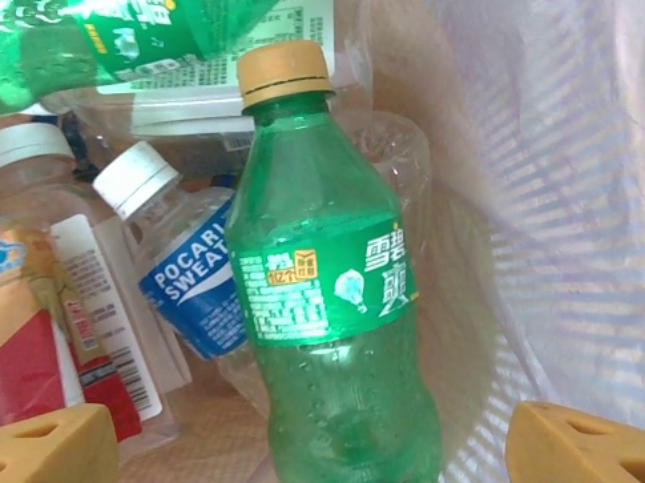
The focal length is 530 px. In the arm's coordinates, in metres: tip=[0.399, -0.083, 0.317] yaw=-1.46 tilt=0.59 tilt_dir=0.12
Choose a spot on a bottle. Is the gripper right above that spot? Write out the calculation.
Bottle: at (323, 276)
Spot straight below the gripper: (312, 378)
Gap right in the image ≈ 0.003 m
Gap up in the image ≈ 0.031 m
Image right, in the arm's axes = (cos(yaw), sin(yaw)) = (cos(-1.46), sin(-1.46)) = (0.111, -0.994)
Image up, in the arm's axes = (-sin(yaw), cos(yaw)) = (0.994, 0.111)
Move = gap right · image right + gap up · image up = 0.003 · (0.111, -0.994) + 0.031 · (0.994, 0.111) = (0.031, 0.000) m
New position = tip + move = (0.399, -0.083) + (0.031, 0.000) = (0.430, -0.083) m
Distance to move = √(0.031² + 0.000²) = 0.031 m
Lined up (within 0.02 m)? 0.031 ≥ 0.02, so no
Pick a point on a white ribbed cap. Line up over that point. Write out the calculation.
White ribbed cap: at (19, 143)
Spot straight below the gripper: (312, 378)
Gap right in the image ≈ -0.131 m
Gap up in the image ≈ 0.096 m
Image right, in the arm's axes = (cos(yaw), sin(yaw)) = (cos(-1.46), sin(-1.46)) = (0.111, -0.994)
Image up, in the arm's axes = (-sin(yaw), cos(yaw)) = (0.994, 0.111)
Move = gap right · image right + gap up · image up = -0.131 · (0.111, -0.994) + 0.096 · (0.994, 0.111) = (0.081, 0.141) m
New position = tip + move = (0.399, -0.083) + (0.081, 0.141) = (0.480, 0.058) m
Distance to move = √(0.081² + 0.141²) = 0.163 m
Lined up before moving (within 0.02 m)? 0.163 ≥ 0.02, so no
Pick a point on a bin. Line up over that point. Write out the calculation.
Bin: at (551, 47)
Spot straight below the gripper: (312, 378)
Gap right in the image ≈ 0.065 m
Gap up in the image ≈ 0.090 m
Image right, in the arm's axes = (cos(yaw), sin(yaw)) = (cos(-1.46), sin(-1.46)) = (0.111, -0.994)
Image up, in the arm's axes = (-sin(yaw), cos(yaw)) = (0.994, 0.111)
Move = gap right · image right + gap up · image up = 0.065 · (0.111, -0.994) + 0.090 · (0.994, 0.111) = (0.097, -0.055) m
New position = tip + move = (0.399, -0.083) + (0.097, -0.055) = (0.496, -0.138) m
Distance to move = √(0.097² + (-0.055)²) = 0.112 m
Lined up before moving (within 0.02 m)? 0.112 ≥ 0.02, so no
